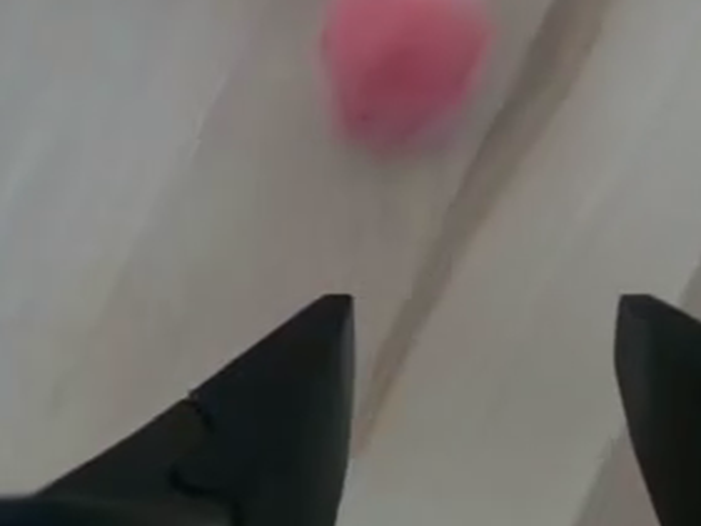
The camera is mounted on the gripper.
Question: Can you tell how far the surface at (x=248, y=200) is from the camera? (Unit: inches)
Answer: 5.8

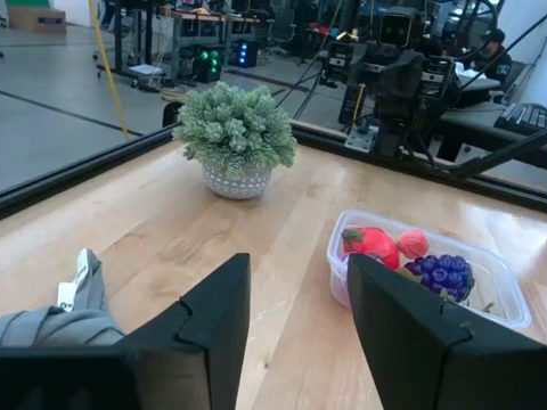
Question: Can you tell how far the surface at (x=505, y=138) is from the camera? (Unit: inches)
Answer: 38.2

